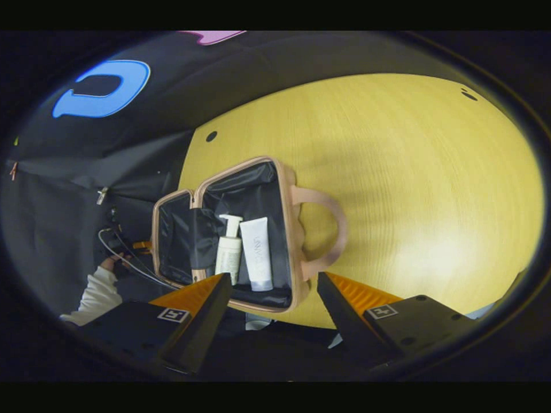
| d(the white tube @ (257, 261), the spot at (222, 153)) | 349 millimetres. |
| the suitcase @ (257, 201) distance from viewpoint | 343 millimetres. |
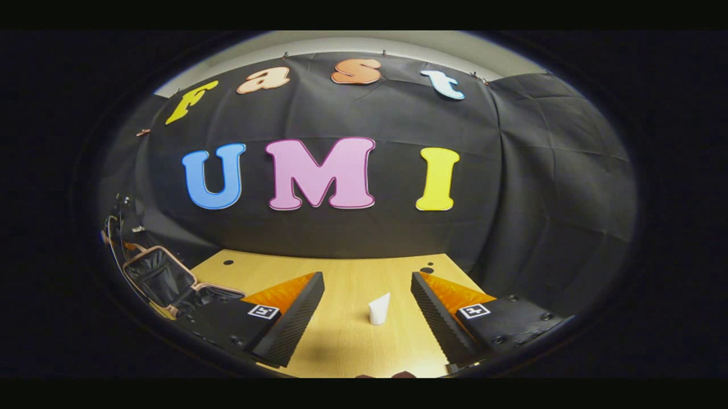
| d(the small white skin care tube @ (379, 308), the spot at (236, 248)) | 735 millimetres. |
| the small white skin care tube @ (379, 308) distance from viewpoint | 322 millimetres. |
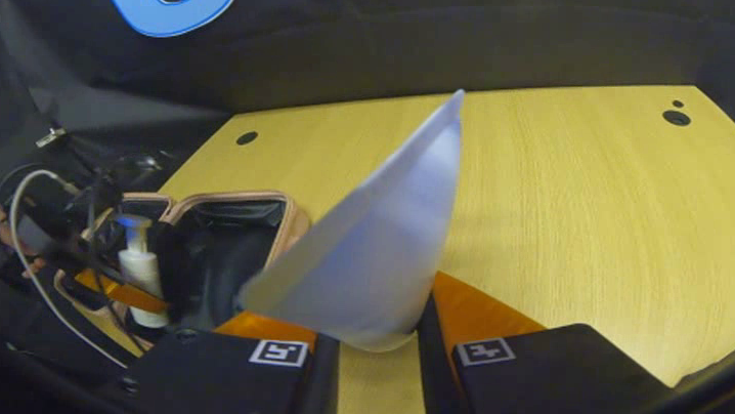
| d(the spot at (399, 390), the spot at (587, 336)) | 225 millimetres. |
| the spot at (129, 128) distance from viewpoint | 602 millimetres. |
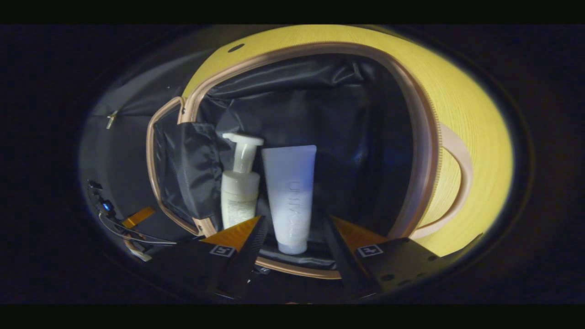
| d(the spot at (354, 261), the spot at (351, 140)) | 127 millimetres. |
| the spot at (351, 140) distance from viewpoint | 133 millimetres. |
